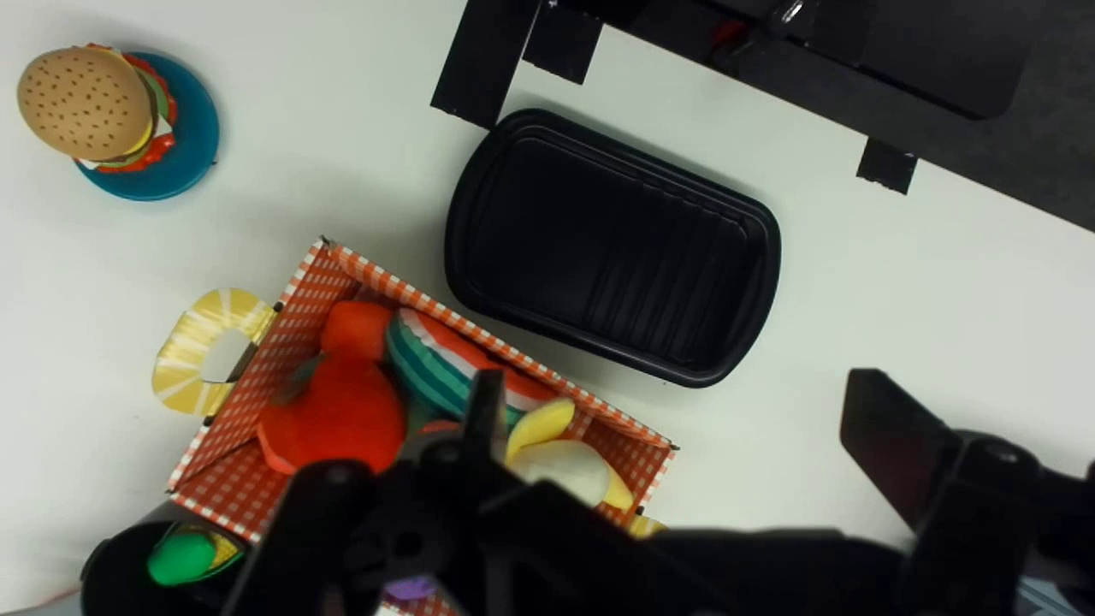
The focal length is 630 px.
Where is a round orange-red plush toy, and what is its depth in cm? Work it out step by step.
Location: (344, 420)
Opposite edges: (259, 414), (404, 413)
Size in pixels = √((404 − 259)² + (414 − 413)²) = 145 px
Real size ≈ 8.3 cm
Distance = focal length × real size / size in pixels = 630 × 8.3 / 145 = 36.1 cm
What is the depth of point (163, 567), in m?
0.422
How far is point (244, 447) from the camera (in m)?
0.429
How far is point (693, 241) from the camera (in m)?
0.504
